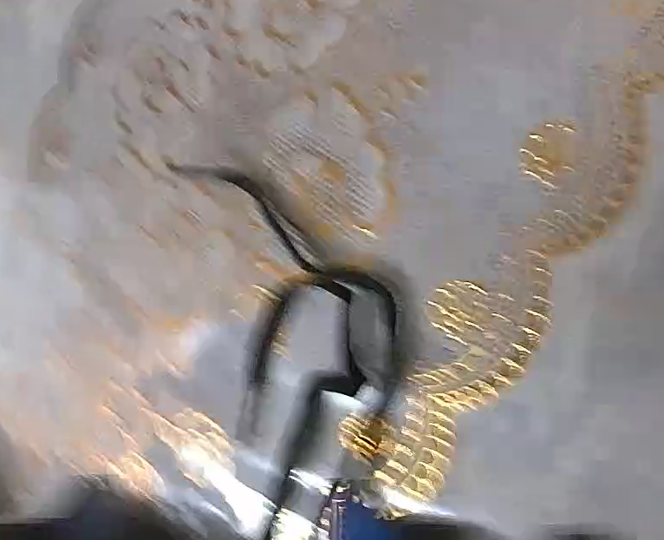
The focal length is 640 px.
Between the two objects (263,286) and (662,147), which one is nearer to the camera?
(662,147)

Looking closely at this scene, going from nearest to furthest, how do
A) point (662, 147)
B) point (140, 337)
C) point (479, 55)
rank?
point (662, 147)
point (479, 55)
point (140, 337)

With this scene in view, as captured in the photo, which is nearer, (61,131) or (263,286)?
(263,286)

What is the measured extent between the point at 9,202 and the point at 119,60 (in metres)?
0.146

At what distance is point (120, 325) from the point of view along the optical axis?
34.6cm

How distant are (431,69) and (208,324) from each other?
158 mm

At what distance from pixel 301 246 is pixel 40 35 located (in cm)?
26.4

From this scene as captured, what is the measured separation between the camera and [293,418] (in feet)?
0.922

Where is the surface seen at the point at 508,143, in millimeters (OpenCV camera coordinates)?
(65, -46, 227)

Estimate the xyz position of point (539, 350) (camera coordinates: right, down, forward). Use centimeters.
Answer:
(7.4, 2.7, 22.1)

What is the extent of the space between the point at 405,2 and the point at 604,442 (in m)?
0.181

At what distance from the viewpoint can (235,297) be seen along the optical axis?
0.298 m

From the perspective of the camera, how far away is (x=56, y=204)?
38.0cm

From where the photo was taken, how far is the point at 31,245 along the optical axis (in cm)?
39.7

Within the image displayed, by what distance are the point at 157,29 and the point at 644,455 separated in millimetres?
304

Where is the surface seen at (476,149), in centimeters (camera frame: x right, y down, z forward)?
(5.4, -4.4, 23.4)

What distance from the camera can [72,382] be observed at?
0.374m

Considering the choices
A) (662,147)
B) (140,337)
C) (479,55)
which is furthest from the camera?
(140,337)

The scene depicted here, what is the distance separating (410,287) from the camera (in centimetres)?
25.0

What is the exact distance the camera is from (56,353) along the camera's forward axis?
383mm

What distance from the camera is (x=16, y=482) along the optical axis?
419 millimetres

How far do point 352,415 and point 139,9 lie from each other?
0.810 feet
